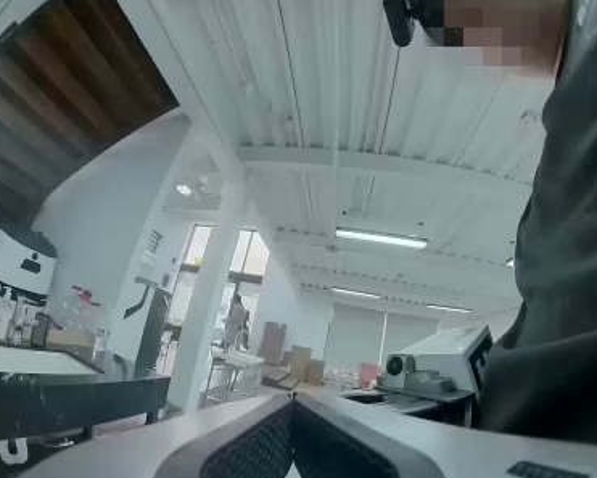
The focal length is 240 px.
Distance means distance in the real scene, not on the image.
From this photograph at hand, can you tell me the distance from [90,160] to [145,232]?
3.480 ft

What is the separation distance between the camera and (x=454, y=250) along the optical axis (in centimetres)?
349.4

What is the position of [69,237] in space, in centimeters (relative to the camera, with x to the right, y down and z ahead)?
(-190.3, -7.3, 157.5)

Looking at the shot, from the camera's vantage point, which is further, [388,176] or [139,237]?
[388,176]

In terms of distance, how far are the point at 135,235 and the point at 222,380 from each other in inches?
95.91

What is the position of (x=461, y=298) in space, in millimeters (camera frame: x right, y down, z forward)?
(3173, 1079, 4160)

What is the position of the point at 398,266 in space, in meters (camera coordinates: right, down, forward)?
(1.769, 0.459, 4.133)

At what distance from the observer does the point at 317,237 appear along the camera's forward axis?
4.024 m

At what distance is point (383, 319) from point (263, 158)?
14.147ft

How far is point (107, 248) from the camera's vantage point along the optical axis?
149.1cm

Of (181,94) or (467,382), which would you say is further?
(181,94)

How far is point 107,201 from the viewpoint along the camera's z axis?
1.674 m

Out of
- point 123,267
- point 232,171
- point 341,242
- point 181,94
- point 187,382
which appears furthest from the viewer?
point 341,242

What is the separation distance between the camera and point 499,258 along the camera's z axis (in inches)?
130.97

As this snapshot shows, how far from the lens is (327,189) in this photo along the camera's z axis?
2910 mm

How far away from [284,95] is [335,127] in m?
0.512

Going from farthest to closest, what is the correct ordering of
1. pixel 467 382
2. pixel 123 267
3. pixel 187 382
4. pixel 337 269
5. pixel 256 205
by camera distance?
pixel 337 269 > pixel 256 205 > pixel 187 382 > pixel 123 267 > pixel 467 382

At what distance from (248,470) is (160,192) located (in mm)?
1957

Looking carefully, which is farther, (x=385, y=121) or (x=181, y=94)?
(x=385, y=121)

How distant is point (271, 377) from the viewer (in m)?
4.882

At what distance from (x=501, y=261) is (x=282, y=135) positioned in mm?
3881

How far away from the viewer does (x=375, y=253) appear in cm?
368.8

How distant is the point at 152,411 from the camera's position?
0.780 m
